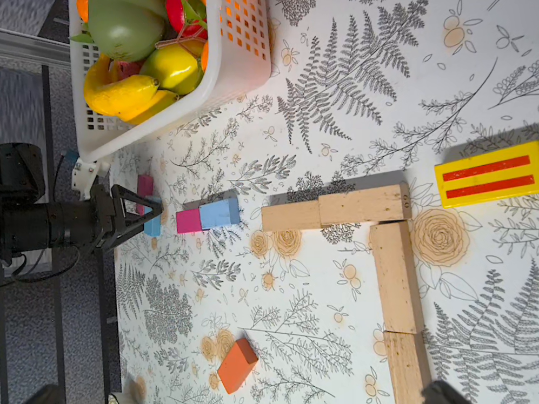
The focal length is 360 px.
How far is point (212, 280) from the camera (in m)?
0.47
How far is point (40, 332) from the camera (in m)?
0.69
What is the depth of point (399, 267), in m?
0.27
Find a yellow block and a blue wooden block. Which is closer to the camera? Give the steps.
Yellow block: at (507, 172), depth ≈ 21.8 cm
Blue wooden block: at (219, 215), depth ≈ 43.4 cm
Depths: 21.8 < 43.4
Answer: yellow block
